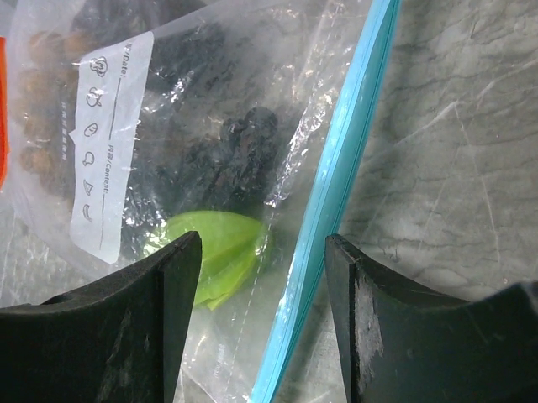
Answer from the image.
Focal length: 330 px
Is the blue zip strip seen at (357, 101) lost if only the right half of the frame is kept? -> no
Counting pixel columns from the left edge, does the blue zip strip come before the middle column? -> no
